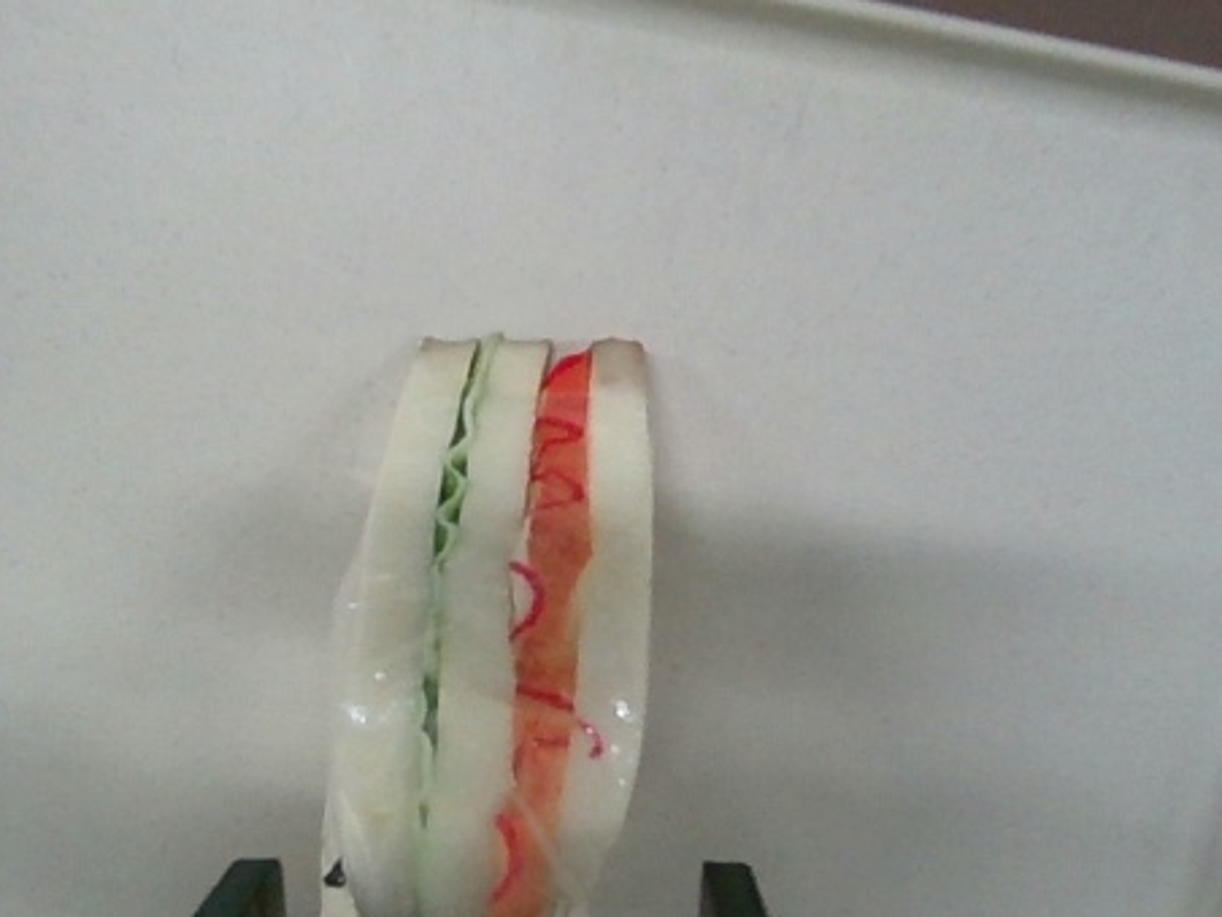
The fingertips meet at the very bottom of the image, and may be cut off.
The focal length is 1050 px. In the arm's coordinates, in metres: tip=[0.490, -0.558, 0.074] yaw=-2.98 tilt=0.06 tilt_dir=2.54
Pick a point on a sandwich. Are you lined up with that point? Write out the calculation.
Sandwich: pixel (490, 718)
Going straight down, the gripper lands at: (497, 901)
Error right in the image ≈ 0.000 m
Error up in the image ≈ 0.031 m
Image right, in the arm's axes = (cos(yaw), sin(yaw)) = (cos(-2.98), sin(-2.98)) = (-0.987, -0.161)
Image up, in the arm's axes = (-sin(yaw), cos(yaw)) = (0.161, -0.987)
Move = error right · image right + error up · image up = 0.000 · (-0.987, -0.161) + 0.031 · (0.161, -0.987) = (0.005, -0.031) m
Target = tip + move = (0.490, -0.558) + (0.005, -0.031) = (0.495, -0.589) m
Distance to move = √(0.005² + (-0.031)²) = 0.031 m
Lined up (within 0.02 m)? 0.031 ≥ 0.02, so no
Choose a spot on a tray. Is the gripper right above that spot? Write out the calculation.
Tray: pixel (31, 309)
Going straight down, the gripper lands at: (497, 901)
Error right in the image ≈ -0.091 m
Error up in the image ≈ 0.093 m
Image right, in the arm's axes = (cos(yaw), sin(yaw)) = (cos(-2.98), sin(-2.98)) = (-0.987, -0.161)
Image up, in the arm's axes = (-sin(yaw), cos(yaw)) = (0.161, -0.987)
Move = error right · image right + error up · image up = -0.091 · (-0.987, -0.161) + 0.093 · (0.161, -0.987) = (0.105, -0.077) m
Target = tip + move = (0.490, -0.558) + (0.105, -0.077) = (0.595, -0.635) m
Distance to move = √(0.105² + (-0.077)²) = 0.130 m
Lined up (within 0.02 m)? 0.130 ≥ 0.02, so no
